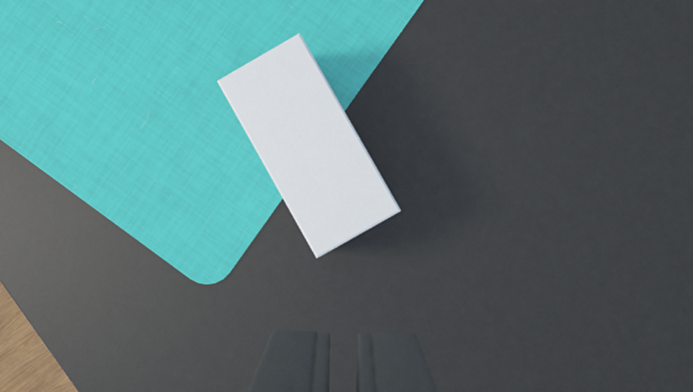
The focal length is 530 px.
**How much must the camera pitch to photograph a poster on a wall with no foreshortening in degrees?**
87 degrees

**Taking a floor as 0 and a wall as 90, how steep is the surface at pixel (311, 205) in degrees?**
0 degrees

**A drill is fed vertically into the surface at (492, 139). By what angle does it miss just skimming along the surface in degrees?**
90 degrees

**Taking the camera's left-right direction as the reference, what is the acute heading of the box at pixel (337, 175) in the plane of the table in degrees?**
60 degrees

